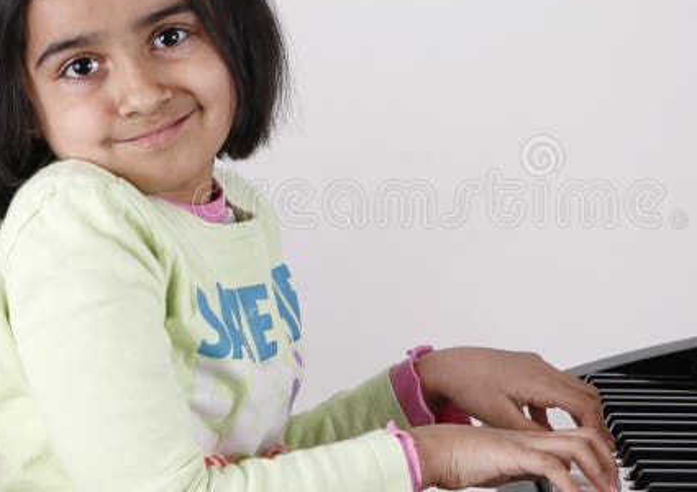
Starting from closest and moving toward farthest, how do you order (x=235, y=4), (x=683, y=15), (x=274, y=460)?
1. (x=274, y=460)
2. (x=235, y=4)
3. (x=683, y=15)

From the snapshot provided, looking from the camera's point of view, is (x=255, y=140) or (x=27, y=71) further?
(x=255, y=140)

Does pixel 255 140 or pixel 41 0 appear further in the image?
pixel 255 140

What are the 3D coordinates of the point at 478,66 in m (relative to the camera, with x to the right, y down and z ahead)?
(0.21, -0.29, 2.36)

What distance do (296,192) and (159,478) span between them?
4.15 feet

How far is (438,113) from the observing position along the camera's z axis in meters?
2.37

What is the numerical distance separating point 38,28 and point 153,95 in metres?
0.12

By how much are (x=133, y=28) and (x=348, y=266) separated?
1155 mm

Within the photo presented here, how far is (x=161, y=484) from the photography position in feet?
3.72

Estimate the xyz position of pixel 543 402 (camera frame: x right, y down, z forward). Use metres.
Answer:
(0.19, 0.15, 1.43)

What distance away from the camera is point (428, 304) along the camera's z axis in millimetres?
2441

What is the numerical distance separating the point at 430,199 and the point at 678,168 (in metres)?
0.42

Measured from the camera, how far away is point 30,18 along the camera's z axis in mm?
1301

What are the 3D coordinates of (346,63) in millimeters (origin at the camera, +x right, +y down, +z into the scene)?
(-3, -294, 2355)

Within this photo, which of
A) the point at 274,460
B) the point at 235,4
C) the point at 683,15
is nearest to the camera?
the point at 274,460

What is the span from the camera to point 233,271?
4.51ft

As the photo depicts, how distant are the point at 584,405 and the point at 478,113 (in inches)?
41.7

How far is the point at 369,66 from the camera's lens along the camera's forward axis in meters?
2.36

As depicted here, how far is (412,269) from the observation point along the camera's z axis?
243cm

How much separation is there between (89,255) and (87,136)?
0.15 metres

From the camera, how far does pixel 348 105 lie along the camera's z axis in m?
2.36

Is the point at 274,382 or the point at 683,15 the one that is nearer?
the point at 274,382

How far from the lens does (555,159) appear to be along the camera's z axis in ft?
7.92
